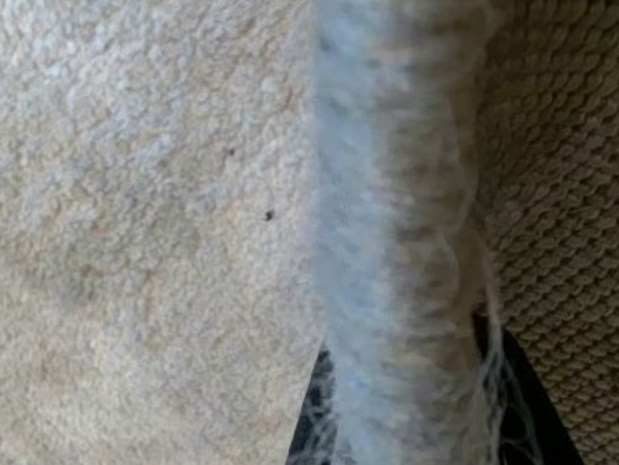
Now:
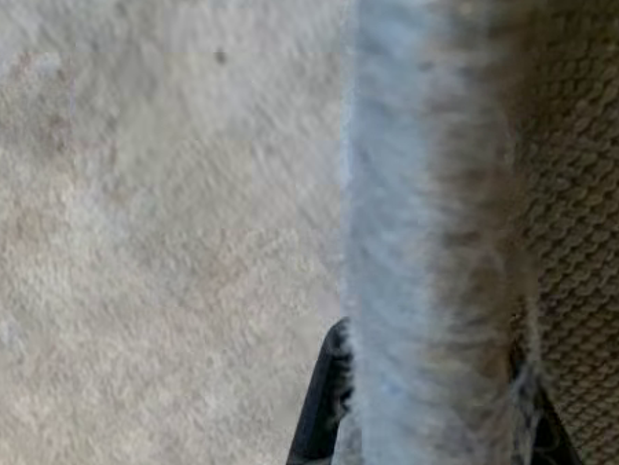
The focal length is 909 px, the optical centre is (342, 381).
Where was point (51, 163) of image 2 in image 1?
[81, 310]
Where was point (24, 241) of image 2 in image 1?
[48, 383]
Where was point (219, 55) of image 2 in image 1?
[268, 213]
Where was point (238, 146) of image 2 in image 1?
[285, 301]
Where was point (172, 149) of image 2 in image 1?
[213, 301]
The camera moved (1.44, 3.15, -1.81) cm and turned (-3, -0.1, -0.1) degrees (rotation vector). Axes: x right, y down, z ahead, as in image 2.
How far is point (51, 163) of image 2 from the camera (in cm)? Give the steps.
In image 1: (81, 310)
Lens distortion: small
Corrected for the turn = (81, 310) rotated by (3, 0.1, 0.1) degrees = (81, 261)
Parallax in y = 261 − 163 = 98 px
Pixels from centre = 261 − 381 = -120 px
Depth = (focal length × move down − pixels from centre × move ahead) / parallax = (909 × 3.15 − (-120) × (-1.81)) / 98 = (2863.35 − 217.2) / 98 = 2646.15 / 98 = 27.0 cm
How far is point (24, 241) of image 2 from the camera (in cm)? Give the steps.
In image 1: (48, 383)
Lens distortion: small
Corrected for the turn = (48, 383) rotated by (3, 0.1, 0.1) degrees = (49, 335)
Parallax in y = 335 − 241 = 94 px
Pixels from centre = 335 − 381 = -46 px
Depth = (focal length × move down − pixels from centre × move ahead) / parallax = (909 × 3.15 − (-46) × (-1.81)) / 94 = (2863.35 − 83.26) / 94 = 2780.09 / 94 = 29.6 cm
